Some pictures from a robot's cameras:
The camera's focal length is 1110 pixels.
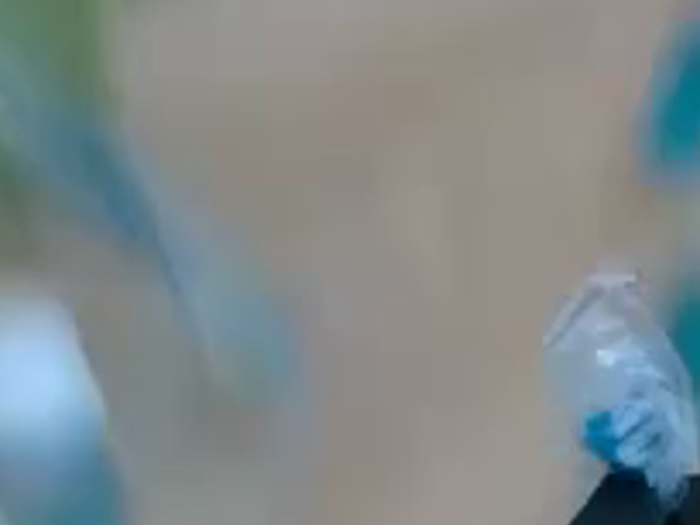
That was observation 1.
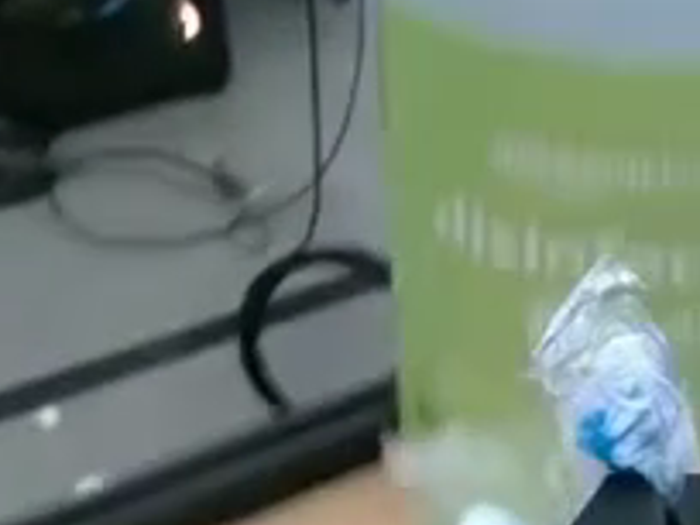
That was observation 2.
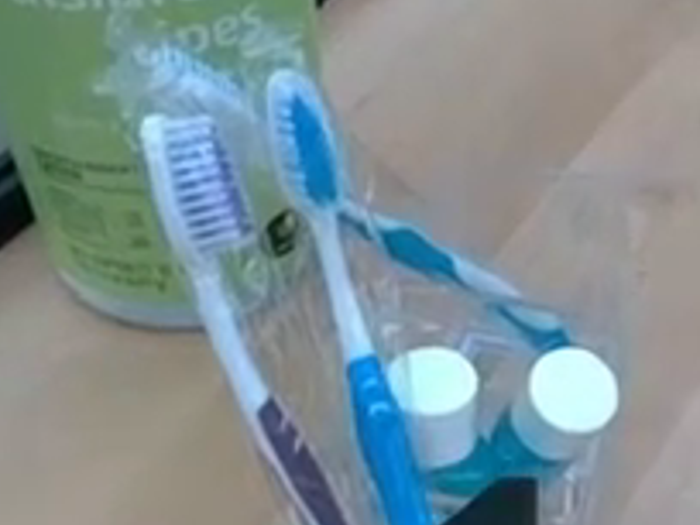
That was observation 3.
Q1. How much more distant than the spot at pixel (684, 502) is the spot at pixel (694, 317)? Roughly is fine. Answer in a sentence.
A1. The spot at pixel (694, 317) is more remote from the camera than the spot at pixel (684, 502) by 5cm.

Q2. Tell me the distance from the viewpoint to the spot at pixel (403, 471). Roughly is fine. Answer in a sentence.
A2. The spot at pixel (403, 471) sits 24cm from the camera.

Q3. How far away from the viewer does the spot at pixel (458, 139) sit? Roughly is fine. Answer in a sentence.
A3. The camera's distance to the spot at pixel (458, 139) comes out to 48cm.

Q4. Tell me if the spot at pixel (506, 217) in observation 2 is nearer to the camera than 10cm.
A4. no

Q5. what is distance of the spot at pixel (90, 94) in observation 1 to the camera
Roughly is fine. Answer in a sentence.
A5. The spot at pixel (90, 94) in observation 1 has a depth from the camera of 37cm.

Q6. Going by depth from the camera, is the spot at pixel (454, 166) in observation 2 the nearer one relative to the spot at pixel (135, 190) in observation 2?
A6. yes

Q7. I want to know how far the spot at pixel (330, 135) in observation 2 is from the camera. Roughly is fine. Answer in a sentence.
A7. The depth of the spot at pixel (330, 135) in observation 2 is 241cm.

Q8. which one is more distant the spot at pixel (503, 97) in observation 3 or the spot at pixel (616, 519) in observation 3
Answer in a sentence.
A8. Between the spot at pixel (503, 97) in observation 3 and the spot at pixel (616, 519) in observation 3, the one lying at greater depth is the spot at pixel (503, 97) in observation 3.

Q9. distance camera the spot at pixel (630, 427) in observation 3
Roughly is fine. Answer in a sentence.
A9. The depth of the spot at pixel (630, 427) in observation 3 is 37cm.

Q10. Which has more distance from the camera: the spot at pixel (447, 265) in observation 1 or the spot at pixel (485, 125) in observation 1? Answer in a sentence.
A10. Measured from the camera, the farther of the spot at pixel (485, 125) in observation 1 and the spot at pixel (447, 265) in observation 1 is the spot at pixel (485, 125) in observation 1.

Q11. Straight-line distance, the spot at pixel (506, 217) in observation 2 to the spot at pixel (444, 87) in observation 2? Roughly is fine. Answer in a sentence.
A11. Taking depth into account, the spot at pixel (506, 217) in observation 2 and the spot at pixel (444, 87) in observation 2 are 3cm apart.

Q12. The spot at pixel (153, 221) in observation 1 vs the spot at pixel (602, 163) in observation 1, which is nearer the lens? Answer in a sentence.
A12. For the spot at pixel (153, 221) in observation 1 versus the spot at pixel (602, 163) in observation 1, closer to the camera is the spot at pixel (153, 221) in observation 1.

